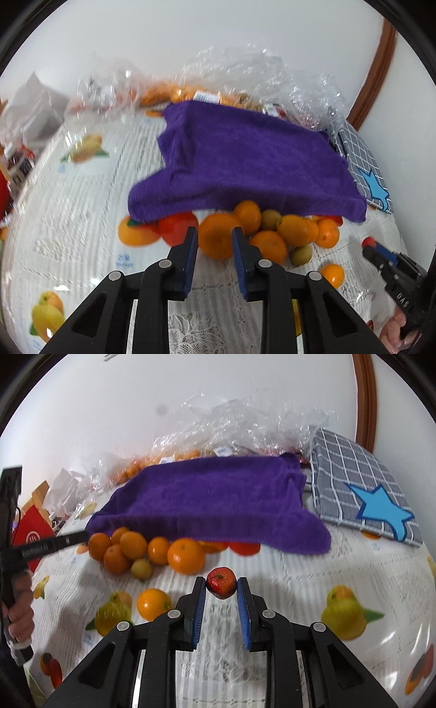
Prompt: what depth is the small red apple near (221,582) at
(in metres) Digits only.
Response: 0.110

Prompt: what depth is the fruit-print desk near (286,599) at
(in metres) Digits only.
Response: 0.146

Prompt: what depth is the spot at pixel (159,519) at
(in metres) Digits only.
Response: 0.206

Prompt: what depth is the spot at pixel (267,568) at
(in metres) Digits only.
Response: 0.175

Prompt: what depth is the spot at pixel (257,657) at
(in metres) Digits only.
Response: 0.111

